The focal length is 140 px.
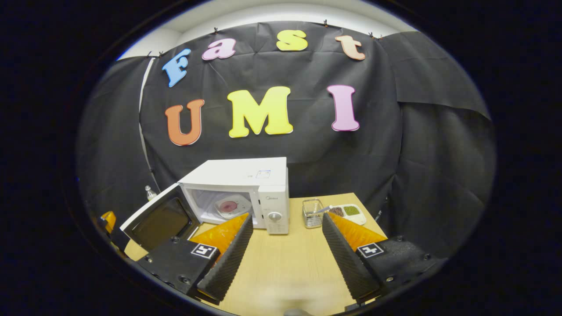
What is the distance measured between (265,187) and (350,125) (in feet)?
1.947

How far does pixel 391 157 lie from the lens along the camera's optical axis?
2.309 ft

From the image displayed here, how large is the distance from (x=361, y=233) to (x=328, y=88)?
753 mm

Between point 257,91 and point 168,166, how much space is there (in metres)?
0.804

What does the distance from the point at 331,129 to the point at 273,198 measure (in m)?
0.525

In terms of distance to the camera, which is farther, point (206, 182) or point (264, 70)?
point (264, 70)

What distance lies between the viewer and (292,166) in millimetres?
782

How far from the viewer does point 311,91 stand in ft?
2.096

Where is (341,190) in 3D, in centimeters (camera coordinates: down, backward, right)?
(20.5, -82.1, 38.1)

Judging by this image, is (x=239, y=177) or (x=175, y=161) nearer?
(x=239, y=177)

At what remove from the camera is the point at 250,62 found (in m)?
0.575

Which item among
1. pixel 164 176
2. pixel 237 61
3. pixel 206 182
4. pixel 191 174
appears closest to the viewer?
pixel 206 182

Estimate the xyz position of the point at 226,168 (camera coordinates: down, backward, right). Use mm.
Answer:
(32, -543, -230)

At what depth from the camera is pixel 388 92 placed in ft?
1.821

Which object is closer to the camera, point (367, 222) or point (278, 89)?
point (367, 222)

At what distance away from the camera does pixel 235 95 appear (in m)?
0.658

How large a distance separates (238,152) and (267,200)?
1.525 feet

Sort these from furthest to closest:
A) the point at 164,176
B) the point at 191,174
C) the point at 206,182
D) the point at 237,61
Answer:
the point at 164,176 → the point at 237,61 → the point at 191,174 → the point at 206,182

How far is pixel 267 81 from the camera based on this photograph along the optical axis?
0.630 m

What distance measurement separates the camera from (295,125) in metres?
0.711

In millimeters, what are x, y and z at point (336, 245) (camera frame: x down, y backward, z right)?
(76, -88, 44)

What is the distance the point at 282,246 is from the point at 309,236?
11.3 cm

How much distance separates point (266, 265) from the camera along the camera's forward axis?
1.061ft
